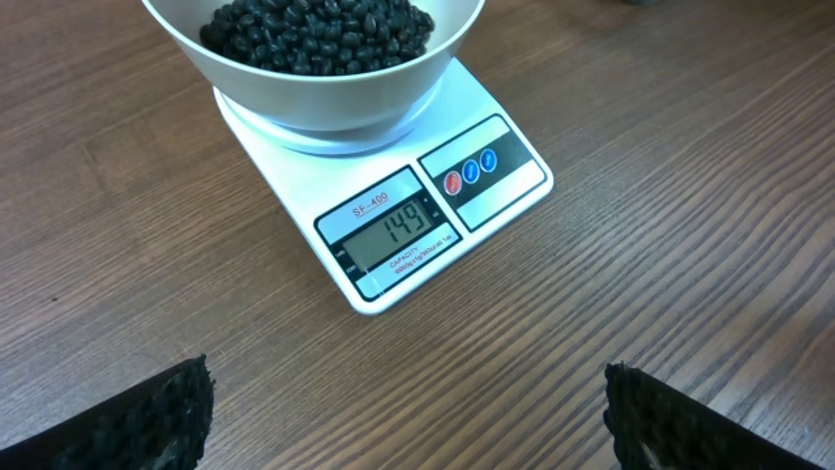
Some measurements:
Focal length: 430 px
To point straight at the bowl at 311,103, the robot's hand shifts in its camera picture up.
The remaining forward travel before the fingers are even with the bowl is 121 millimetres.
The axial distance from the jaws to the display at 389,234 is 145 millimetres.
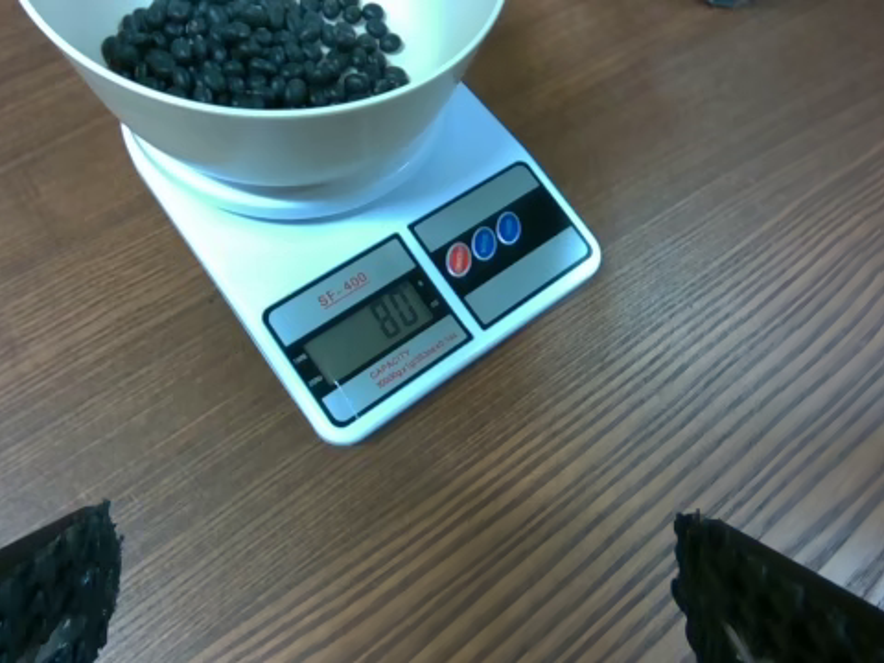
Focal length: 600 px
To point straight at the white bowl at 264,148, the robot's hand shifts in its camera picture up.
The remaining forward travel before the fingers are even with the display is 147 millimetres.
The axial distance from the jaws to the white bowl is 122 millimetres.
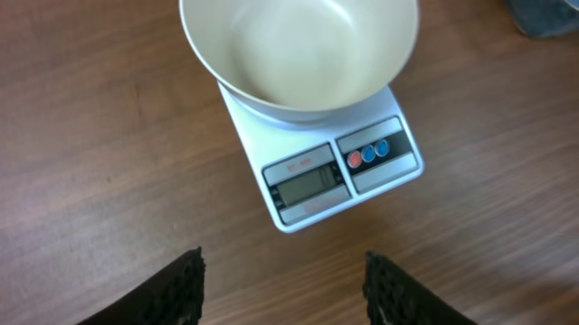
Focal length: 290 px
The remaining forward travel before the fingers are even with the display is 159 millimetres.
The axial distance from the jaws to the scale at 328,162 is 169 millimetres.
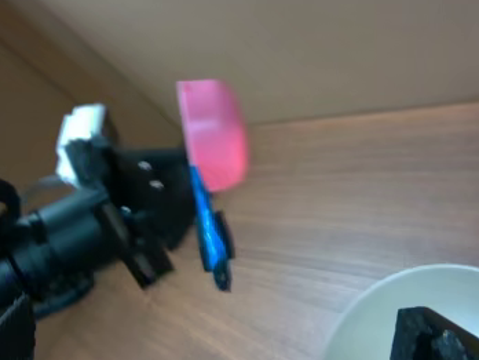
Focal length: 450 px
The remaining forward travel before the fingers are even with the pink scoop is 165 millimetres.
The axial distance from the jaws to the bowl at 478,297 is 165 millimetres.
